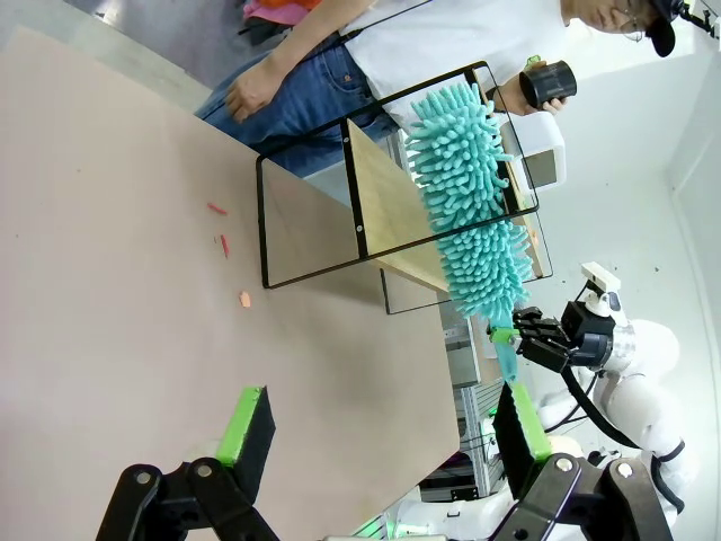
real distance point <326, 310> to the shelf at <389, 209> - 0.211 meters
the shelf at <389, 209> depth (from camera) - 0.574 meters
distance point <337, 49> to point <592, 249> - 3.439 meters
point <337, 49> range from camera - 0.661 meters
